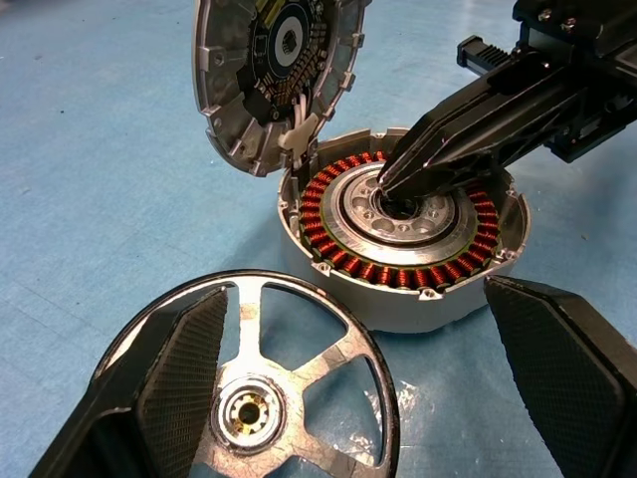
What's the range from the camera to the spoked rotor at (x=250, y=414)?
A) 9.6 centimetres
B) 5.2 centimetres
A

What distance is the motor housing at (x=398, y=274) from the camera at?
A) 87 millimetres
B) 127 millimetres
B

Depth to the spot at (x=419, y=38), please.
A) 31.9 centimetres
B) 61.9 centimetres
A

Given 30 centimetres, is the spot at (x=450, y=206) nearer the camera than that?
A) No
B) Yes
B

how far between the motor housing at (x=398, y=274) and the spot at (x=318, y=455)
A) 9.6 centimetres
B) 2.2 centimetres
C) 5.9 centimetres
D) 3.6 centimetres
C

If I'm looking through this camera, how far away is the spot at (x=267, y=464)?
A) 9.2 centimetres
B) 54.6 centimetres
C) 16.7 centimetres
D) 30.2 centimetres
A

